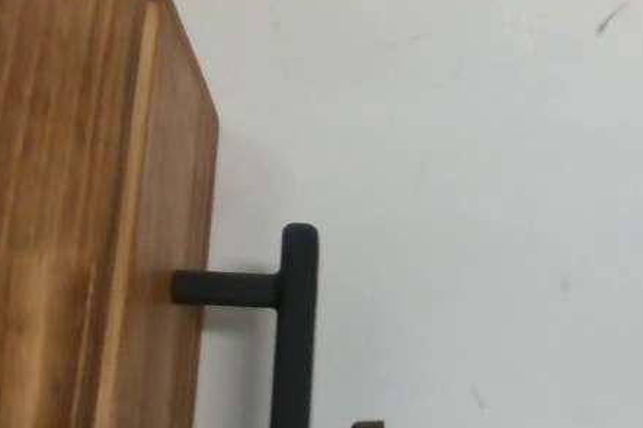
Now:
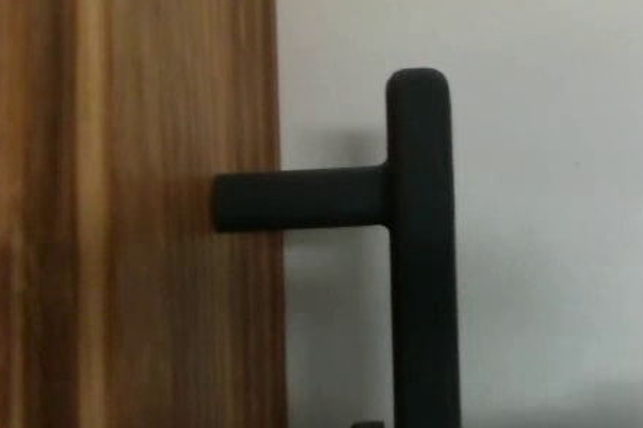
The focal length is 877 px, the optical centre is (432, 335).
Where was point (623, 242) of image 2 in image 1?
[421, 349]
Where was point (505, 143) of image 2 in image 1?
[353, 282]
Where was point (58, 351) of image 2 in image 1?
[101, 328]
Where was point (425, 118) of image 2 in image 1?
[304, 250]
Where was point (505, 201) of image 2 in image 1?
[350, 317]
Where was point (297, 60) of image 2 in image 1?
[225, 219]
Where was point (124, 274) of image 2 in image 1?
[132, 302]
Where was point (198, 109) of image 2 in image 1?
[171, 232]
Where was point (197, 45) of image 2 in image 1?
[175, 197]
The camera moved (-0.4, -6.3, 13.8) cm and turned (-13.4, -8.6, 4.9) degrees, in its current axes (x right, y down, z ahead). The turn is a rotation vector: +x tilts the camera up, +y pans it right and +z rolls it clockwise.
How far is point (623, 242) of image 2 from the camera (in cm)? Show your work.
Same point in image 1: (421, 349)
Lens distortion: small
With the camera's turn undone = (421, 349) rotated by (13.4, 8.6, -4.9) degrees = (547, 135)
Parallax in y = 135 - 242 = -107 px
Pixels from centre = 135 - 335 = -200 px
Depth = (focal length * move down - pixels from centre * move ahead) / parallax = (877 * (-6.3) - (-200) * 13.8) / (-107) = (-5525.1 - (-2760)) / (-107) = -2765.1 / (-107) = 25.8 cm
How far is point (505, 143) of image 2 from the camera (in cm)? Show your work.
Same point in image 1: (353, 282)
Lens distortion: small
With the camera's turn undone = (353, 282) rotated by (13.4, 8.6, -4.9) degrees = (471, 71)
Parallax in y = 71 - 143 = -72 px
Pixels from centre = 71 - 335 = -264 px
Depth = (focal length * move down - pixels from centre * move ahead) / parallax = (877 * (-6.3) - (-264) * 13.8) / (-72) = (-5525.1 - (-3643.2)) / (-72) = -1881.9 / (-72) = 26.1 cm
